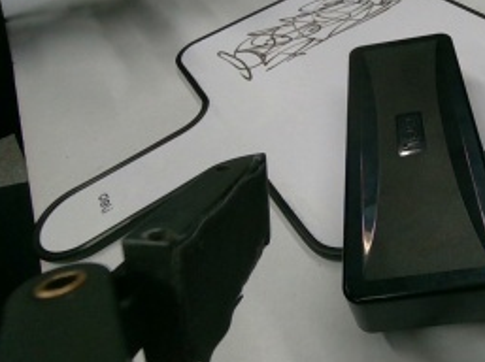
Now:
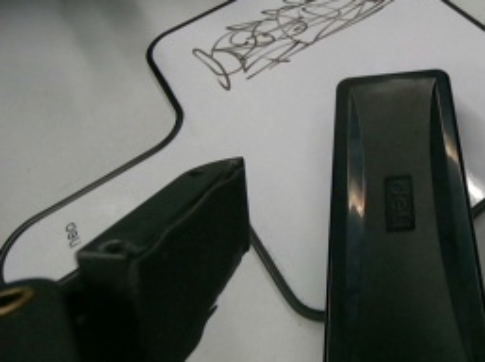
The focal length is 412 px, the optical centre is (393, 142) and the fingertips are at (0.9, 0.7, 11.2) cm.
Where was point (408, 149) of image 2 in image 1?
[417, 93]
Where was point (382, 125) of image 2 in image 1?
[391, 77]
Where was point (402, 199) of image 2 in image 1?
[413, 130]
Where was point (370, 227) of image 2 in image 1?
[384, 153]
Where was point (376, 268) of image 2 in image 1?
[390, 182]
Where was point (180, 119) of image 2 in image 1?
[205, 106]
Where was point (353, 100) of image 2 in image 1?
[365, 62]
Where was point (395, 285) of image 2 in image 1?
[409, 195]
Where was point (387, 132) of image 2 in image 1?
[397, 82]
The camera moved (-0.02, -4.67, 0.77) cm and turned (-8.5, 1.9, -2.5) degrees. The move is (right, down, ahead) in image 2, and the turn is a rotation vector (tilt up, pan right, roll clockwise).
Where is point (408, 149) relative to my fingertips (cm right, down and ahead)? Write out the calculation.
Same point in image 1: (417, 93)
Lens distortion: small
Without the rotation = (417, 93) rotated by (8.5, -1.9, 2.5) degrees = (407, 30)
Disparity in y = 30 - 149 = -119 px
Pixels from centre = 30 - 142 = -112 px
Depth = (focal length * move down - pixels from centre * move ahead) / disparity = (412 * (-4.67) - (-112) * 0.77) / (-119) = (-1924.04 - (-86.24)) / (-119) = -1837.8 / (-119) = 15.4 cm
Right of the camera = (x - centre x) * depth / focal length = (408 - 393) * 15.4 / 412 = 0.6 cm
Down from the camera = (y - centre y) * depth / focal length = (149 - 142) * 15.4 / 412 = 0.3 cm
From the fingertips = (right, down, depth) - fingertips = (0.6, 0.3, 15.4) - (0.9, 0.7, 11.2) = (-0.3, -0.4, 4.2) cm
If I closed now, would that point be between the fingertips? no
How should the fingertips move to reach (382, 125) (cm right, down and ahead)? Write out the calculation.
Same point in image 1: (391, 77)
Lens distortion: small
Without the rotation = (391, 77) rotated by (8.5, -1.9, 2.5) degrees = (381, 12)
Disparity in y = 12 - 125 = -113 px
Pixels from centre = 12 - 142 = -130 px
Depth = (focal length * move down - pixels from centre * move ahead) / disparity = (412 * (-4.67) - (-130) * 0.77) / (-113) = (-1924.04 - (-100.1)) / (-113) = -1823.94 / (-113) = 16.1 cm
Right of the camera = (x - centre x) * depth / focal length = (382 - 393) * 16.1 / 412 = -0.4 cm
Down from the camera = (y - centre y) * depth / focal length = (125 - 142) * 16.1 / 412 = -0.7 cm
From the fingertips = (right, down, depth) - fingertips = (-0.4, -0.7, 16.1) - (0.9, 0.7, 11.2) = (-1.3, -1.4, 4.9) cm
If I closed now, would that point be between the fingertips? no
